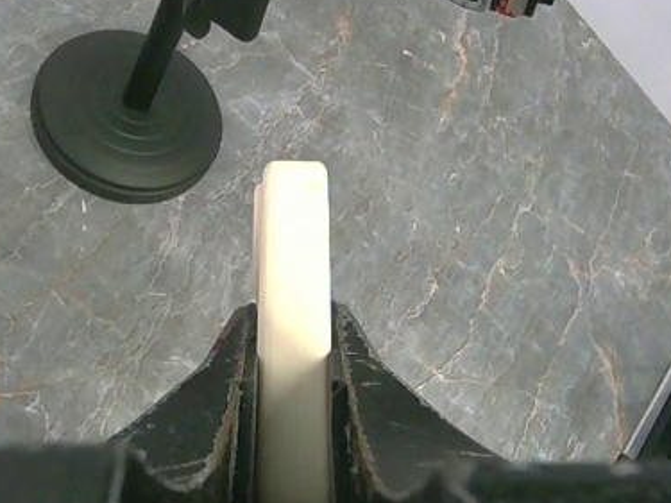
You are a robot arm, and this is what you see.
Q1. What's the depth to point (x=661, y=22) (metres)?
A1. 0.698 m

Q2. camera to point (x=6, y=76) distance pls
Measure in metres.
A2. 0.390 m

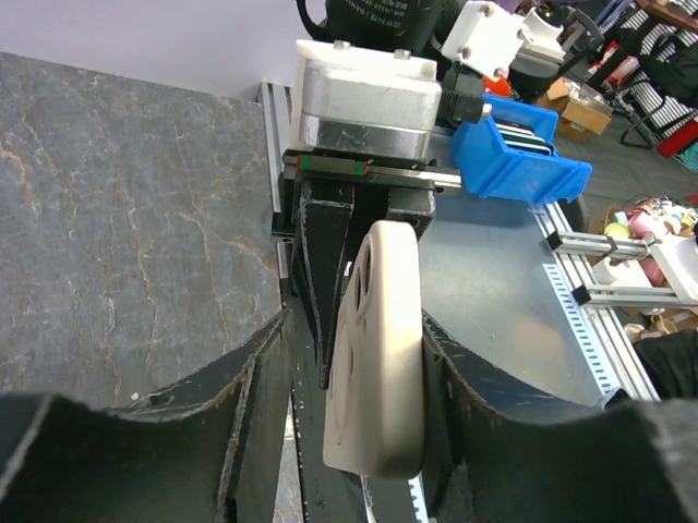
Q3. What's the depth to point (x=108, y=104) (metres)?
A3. 0.573 m

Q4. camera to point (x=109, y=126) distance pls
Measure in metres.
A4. 0.554 m

